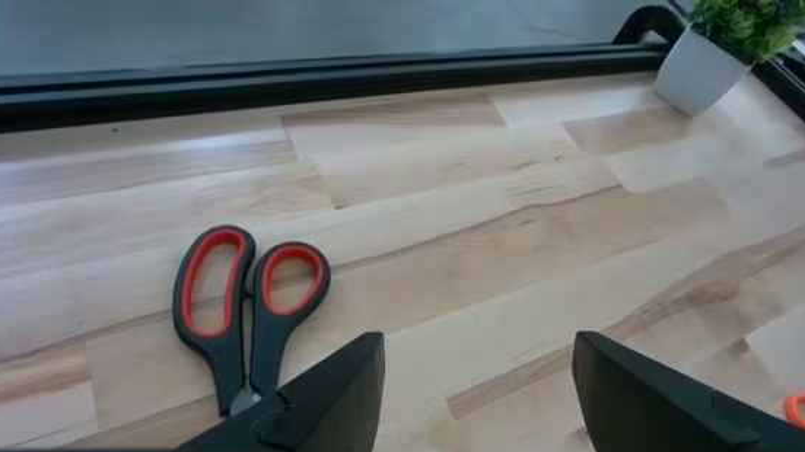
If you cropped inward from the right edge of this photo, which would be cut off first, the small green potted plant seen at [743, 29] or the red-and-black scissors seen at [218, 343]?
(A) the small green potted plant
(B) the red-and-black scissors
A
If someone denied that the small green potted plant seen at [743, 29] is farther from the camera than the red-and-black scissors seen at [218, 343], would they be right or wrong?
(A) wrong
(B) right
A
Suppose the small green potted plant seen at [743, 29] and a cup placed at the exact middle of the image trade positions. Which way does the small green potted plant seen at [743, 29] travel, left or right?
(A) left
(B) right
A
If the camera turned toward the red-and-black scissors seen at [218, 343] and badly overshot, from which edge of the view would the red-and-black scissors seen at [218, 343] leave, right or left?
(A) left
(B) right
B
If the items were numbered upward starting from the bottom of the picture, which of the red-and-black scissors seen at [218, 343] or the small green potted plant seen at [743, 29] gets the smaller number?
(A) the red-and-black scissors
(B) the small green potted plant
A
